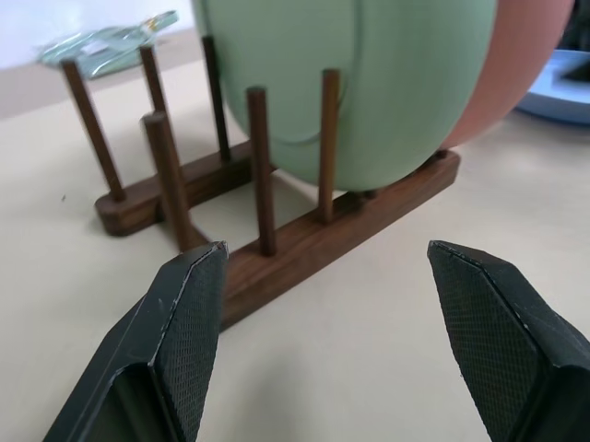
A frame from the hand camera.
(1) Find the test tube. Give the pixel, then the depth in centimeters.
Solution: not in this picture
